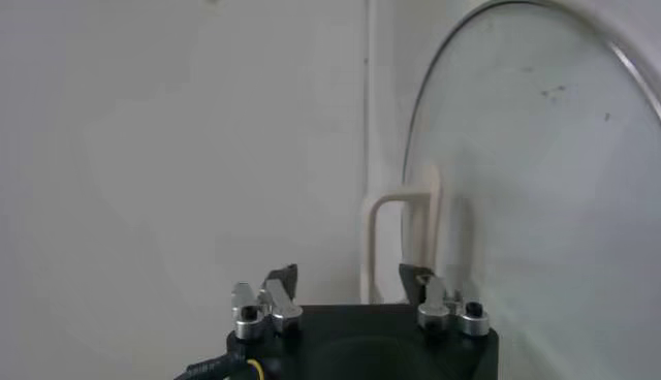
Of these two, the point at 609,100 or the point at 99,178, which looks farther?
the point at 99,178

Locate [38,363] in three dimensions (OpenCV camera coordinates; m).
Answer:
(-0.574, 0.332, 0.655)

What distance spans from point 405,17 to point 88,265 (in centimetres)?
67.2

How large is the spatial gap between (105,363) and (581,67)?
865 millimetres

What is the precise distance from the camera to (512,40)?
0.575 ft

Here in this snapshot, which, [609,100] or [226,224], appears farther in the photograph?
[226,224]

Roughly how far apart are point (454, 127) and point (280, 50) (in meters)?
0.42

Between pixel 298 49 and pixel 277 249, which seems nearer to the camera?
pixel 298 49

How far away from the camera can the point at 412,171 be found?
0.35m

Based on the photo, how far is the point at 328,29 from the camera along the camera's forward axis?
0.57 metres

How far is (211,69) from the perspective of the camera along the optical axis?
1.851 ft

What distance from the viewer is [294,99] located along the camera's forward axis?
1.935ft

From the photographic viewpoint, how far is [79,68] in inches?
21.29

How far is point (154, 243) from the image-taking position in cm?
62.2

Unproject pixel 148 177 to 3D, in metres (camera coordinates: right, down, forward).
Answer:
(-0.327, -0.028, 0.593)

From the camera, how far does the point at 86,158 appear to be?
1.883ft

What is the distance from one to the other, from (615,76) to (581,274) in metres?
0.08

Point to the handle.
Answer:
(369, 243)
